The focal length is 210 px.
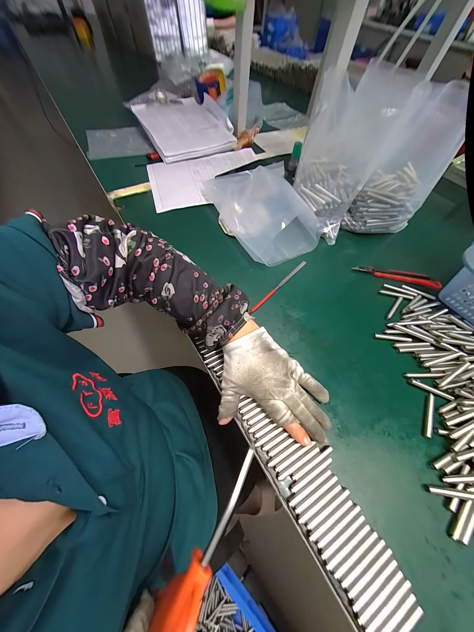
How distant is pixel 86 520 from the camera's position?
14.9 cm

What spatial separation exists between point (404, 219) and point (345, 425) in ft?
1.385

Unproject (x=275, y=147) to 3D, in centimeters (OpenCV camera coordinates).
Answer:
(11.9, -51.9, 63.7)

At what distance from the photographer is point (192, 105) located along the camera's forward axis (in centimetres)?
71.5

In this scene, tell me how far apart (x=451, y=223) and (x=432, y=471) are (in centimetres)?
79.2

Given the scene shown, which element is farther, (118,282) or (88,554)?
(118,282)

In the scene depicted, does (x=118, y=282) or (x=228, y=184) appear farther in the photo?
(x=228, y=184)

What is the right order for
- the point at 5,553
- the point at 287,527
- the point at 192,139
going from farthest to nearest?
the point at 287,527
the point at 192,139
the point at 5,553

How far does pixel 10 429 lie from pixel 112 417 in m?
0.093

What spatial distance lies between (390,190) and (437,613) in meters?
0.560

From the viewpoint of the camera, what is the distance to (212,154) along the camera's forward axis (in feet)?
1.955

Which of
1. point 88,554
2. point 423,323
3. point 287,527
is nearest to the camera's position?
point 88,554

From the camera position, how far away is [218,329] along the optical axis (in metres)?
0.239

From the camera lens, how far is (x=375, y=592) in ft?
0.631

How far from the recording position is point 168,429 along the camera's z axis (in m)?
0.333

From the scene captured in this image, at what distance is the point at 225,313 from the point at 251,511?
822 millimetres

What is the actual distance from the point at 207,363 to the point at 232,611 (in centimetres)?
83.2

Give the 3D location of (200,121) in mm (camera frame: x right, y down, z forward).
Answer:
(-114, -599, 638)

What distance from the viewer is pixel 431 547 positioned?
215mm

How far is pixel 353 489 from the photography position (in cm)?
23.0

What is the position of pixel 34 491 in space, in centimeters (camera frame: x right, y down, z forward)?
(-12.5, 10.8, 12.8)

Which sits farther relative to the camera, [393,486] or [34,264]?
[393,486]

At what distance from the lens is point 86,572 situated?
0.143 metres
